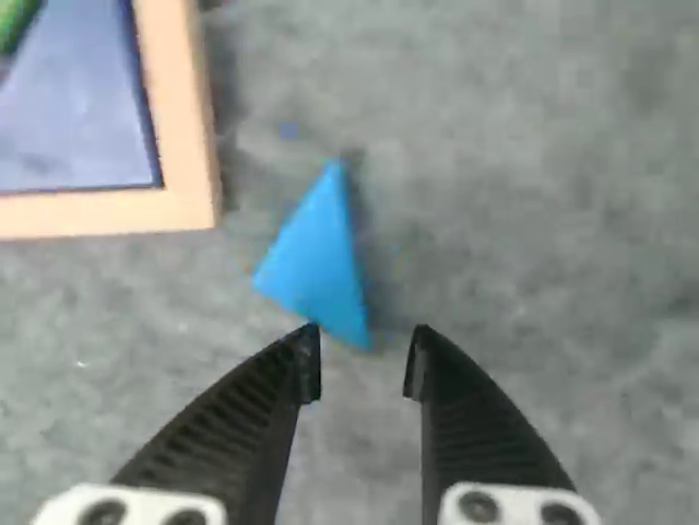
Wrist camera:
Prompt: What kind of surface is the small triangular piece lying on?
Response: A mottled gray surface

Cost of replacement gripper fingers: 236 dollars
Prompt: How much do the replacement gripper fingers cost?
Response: 236 dollars

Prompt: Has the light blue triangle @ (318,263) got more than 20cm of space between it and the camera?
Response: No

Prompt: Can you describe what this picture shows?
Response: A gripper with two dark ribbed fingers is positioned near a blue triangle on a mottled gray surface, with the corner of a wooden-framed tray at the upper left.

